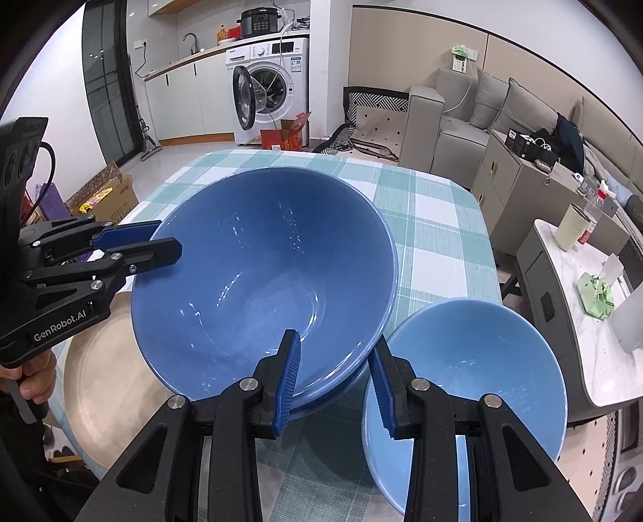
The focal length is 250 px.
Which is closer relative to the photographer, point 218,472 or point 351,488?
point 218,472

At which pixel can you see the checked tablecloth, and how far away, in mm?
(422, 209), 387 mm

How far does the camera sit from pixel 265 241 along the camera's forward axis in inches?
7.88

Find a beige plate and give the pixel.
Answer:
[100,385]

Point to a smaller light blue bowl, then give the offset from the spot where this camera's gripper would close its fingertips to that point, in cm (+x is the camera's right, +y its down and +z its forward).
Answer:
(482, 353), offset (12.9, 3.0, 5.0)

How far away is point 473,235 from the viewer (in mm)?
352

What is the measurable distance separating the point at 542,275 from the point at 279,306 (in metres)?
0.69

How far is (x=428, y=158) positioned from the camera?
3.974ft

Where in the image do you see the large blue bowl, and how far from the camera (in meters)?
(261, 277), 0.201 meters

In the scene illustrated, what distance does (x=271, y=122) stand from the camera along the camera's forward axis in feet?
4.78

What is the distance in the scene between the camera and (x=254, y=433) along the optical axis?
0.06 meters

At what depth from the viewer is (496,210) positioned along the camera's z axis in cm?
75.0

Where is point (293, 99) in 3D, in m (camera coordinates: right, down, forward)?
(-0.266, -1.189, 1.314)

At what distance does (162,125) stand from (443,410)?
2944 millimetres

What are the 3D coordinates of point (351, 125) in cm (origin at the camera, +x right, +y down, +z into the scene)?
(15.5, -131.1, 182.3)

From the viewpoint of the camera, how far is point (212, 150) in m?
1.69

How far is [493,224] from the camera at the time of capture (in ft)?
2.53

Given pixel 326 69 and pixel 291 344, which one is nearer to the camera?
pixel 291 344

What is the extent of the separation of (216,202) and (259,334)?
10.9 cm

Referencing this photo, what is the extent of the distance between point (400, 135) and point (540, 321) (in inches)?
72.36

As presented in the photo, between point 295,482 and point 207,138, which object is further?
point 207,138
